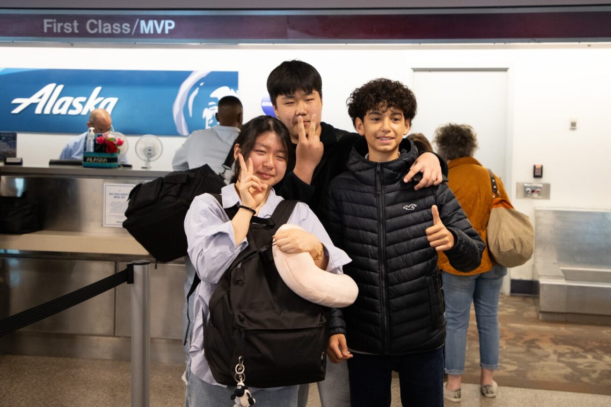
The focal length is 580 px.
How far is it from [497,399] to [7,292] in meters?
3.61

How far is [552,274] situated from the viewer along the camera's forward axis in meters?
6.64

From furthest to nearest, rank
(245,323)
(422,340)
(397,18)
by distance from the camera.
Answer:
(397,18), (422,340), (245,323)

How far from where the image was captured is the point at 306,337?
5.10ft

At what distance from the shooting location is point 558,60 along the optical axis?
6.77 meters

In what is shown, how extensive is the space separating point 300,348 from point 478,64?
6.15 metres

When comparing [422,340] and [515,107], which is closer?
[422,340]

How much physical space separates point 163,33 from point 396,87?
164cm

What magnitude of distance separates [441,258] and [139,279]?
189 centimetres

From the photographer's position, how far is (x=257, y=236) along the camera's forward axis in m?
1.64

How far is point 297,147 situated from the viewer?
6.45 ft

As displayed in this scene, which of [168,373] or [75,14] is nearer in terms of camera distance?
[75,14]

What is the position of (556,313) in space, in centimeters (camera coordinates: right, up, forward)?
(260, -114, 601)

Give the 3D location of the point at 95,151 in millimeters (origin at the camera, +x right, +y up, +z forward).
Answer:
(-1620, 398, 4461)

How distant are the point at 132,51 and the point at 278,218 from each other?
6.36m

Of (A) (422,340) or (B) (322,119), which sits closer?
(A) (422,340)

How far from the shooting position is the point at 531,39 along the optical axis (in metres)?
2.92

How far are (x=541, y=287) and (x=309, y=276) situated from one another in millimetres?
5159

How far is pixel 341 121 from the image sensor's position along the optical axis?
22.9ft

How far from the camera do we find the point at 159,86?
281 inches

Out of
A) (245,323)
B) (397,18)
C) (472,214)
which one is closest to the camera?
(245,323)

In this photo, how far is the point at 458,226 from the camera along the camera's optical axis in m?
1.93

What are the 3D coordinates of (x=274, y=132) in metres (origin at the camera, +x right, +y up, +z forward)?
(-0.09, 0.22, 1.75)
